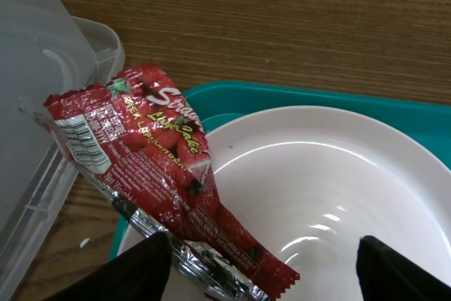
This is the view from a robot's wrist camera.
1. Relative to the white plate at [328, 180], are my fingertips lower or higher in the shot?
lower
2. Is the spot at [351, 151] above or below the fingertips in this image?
above
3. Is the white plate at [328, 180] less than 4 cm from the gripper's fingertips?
no
